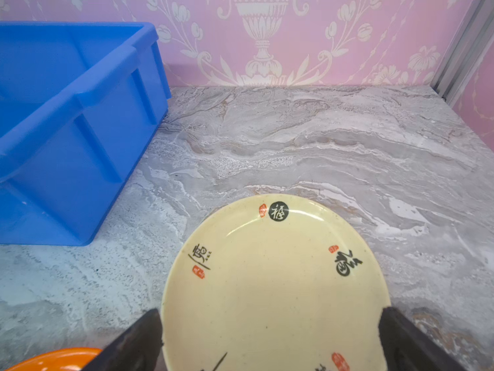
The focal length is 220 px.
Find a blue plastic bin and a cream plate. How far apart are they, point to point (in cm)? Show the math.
Blue plastic bin: pixel (84, 91), depth ≈ 15.9 cm
Cream plate: pixel (275, 299), depth ≈ 16.5 cm
Gap in the image plane ≈ 19.7 cm
Depth gap = 16.5 - 15.9 = 0.6 cm
Distance = √(gap in the image plane² + depth gap²) = √(19.7² + 0.6²) = 19.7 cm
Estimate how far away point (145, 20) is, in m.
0.34
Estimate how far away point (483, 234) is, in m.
0.20
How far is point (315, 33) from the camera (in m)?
0.36
